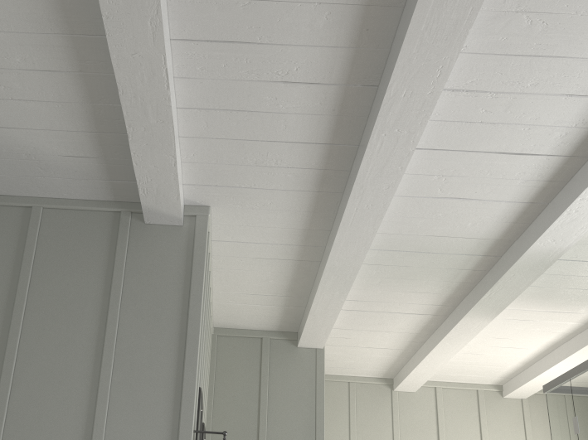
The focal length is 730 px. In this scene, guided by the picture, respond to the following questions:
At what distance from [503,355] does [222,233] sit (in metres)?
2.60

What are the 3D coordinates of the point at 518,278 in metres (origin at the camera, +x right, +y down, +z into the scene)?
(1.08, 0.28, 3.68)

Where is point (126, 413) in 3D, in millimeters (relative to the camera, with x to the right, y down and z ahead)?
(-663, 770, 2831)

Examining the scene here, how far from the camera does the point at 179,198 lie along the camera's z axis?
299 centimetres

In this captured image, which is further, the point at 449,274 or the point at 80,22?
the point at 449,274

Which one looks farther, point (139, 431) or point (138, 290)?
point (138, 290)

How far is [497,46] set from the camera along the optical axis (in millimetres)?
2304

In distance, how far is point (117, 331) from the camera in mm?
2976

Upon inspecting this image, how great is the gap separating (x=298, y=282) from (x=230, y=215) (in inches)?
34.4

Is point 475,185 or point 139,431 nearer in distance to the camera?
point 139,431

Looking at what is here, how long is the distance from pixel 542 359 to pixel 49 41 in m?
4.14

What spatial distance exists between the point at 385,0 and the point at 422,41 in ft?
0.51

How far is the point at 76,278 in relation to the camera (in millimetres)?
3061

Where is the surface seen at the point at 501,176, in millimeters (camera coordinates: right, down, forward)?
(807, -170, 2994)

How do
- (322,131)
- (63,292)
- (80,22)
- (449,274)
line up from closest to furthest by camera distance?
(80,22) < (322,131) < (63,292) < (449,274)

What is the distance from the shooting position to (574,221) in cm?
313

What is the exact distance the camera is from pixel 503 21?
2.20 meters

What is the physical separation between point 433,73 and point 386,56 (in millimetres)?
167

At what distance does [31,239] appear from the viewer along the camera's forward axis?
311 centimetres

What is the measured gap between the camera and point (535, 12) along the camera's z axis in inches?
85.4

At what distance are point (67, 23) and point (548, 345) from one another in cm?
391

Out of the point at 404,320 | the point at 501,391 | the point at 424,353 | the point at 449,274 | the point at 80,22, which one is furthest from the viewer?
the point at 501,391

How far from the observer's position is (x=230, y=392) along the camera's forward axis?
4668 millimetres
